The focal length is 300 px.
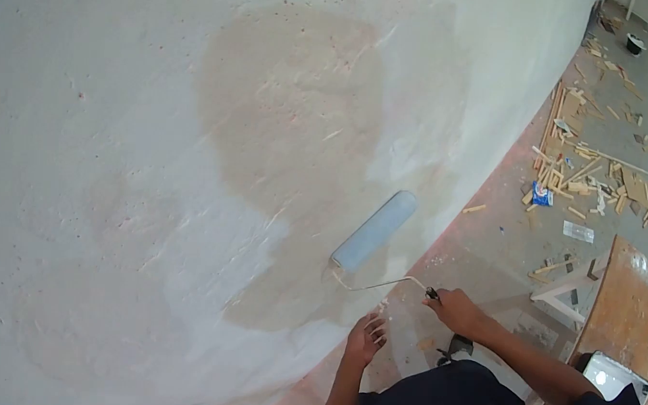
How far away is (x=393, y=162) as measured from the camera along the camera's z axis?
57.0 centimetres

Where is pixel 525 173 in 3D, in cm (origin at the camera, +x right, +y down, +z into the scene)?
(118.0, -19.2, 143.9)

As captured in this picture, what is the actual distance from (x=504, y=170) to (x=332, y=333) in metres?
1.302

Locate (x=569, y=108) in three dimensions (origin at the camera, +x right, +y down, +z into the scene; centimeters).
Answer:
(175.7, -74.3, 150.7)

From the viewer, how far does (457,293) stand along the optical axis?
47.7 cm

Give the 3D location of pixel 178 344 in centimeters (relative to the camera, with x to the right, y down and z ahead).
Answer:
(-25.4, 23.5, 41.6)

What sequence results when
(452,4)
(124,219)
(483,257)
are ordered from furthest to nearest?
1. (483,257)
2. (452,4)
3. (124,219)

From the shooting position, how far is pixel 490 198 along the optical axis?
145.5 centimetres

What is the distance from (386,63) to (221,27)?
0.800 ft

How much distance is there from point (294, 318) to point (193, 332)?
0.327m

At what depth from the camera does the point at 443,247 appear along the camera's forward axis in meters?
1.423

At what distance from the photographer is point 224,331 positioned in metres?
0.504

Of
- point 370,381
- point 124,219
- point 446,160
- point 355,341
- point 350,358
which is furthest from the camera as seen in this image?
point 370,381

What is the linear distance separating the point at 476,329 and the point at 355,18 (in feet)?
1.610

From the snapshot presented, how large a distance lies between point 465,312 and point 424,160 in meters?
0.382

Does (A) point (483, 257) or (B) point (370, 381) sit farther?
(A) point (483, 257)

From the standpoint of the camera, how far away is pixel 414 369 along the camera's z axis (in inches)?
48.05

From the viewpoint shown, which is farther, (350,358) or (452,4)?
(350,358)

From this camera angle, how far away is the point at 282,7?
0.770ft

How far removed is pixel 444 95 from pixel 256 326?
63.7cm

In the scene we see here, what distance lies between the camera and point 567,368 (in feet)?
0.926

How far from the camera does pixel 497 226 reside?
4.576 feet

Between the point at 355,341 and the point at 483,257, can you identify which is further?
the point at 483,257
